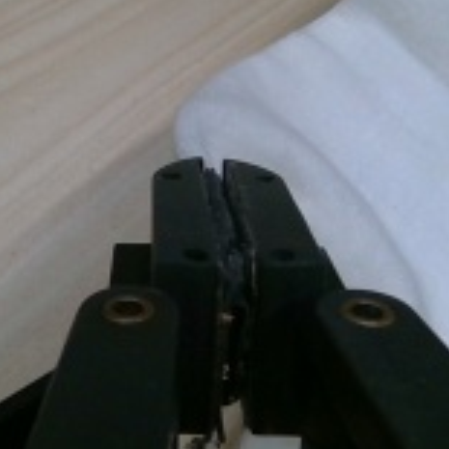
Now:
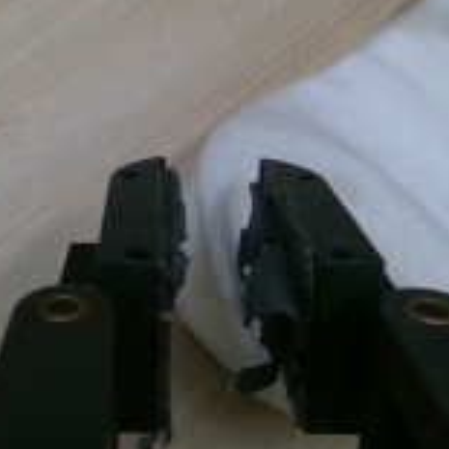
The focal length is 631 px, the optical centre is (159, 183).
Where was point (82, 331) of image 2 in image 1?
on the gripper
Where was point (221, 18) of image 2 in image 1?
hidden
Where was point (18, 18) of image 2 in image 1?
[96, 210]
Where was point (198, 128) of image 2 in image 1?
hidden
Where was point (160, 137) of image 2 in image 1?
hidden
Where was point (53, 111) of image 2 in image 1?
hidden
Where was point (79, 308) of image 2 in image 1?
on the gripper
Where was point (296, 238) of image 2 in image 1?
on the gripper
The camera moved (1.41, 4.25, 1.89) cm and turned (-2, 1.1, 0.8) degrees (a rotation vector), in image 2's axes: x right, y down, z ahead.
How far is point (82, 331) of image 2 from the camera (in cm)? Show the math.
In image 1: it moves with the camera, so can't triangulate
Estimated depth ≈ 6.8 cm
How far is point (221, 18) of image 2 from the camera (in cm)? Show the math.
In image 1: hidden, so can't triangulate
Estimated depth ≈ 16.4 cm
